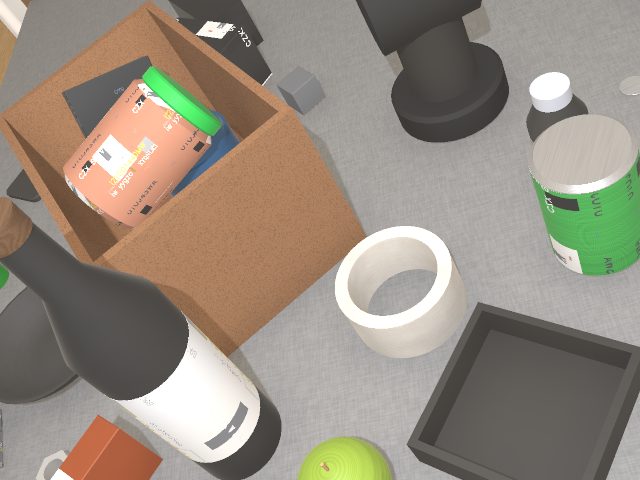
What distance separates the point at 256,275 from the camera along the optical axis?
0.66m

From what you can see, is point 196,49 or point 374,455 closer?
point 374,455

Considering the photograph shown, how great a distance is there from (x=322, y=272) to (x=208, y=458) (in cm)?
20.4

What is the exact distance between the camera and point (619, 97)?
0.69 meters

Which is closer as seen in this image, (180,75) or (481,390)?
(481,390)

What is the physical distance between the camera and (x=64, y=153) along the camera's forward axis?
32.41 inches

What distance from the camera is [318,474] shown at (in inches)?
20.35

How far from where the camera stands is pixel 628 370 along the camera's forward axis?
0.51 m

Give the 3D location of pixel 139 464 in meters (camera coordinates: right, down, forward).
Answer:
(-0.149, 0.186, 0.631)

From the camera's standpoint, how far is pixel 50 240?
0.44 meters

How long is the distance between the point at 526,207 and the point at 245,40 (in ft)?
1.31

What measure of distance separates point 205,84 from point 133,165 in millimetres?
206

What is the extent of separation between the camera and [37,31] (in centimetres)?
126.8

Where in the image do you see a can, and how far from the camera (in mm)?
(589,192), 514 mm

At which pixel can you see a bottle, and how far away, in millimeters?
[144, 353], 481 millimeters

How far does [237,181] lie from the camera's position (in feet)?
1.96

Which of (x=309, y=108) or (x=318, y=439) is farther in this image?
(x=309, y=108)

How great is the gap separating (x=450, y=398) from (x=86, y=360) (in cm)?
26.3

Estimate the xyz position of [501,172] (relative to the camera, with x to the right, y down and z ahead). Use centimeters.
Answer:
(16.5, -6.1, 69.5)
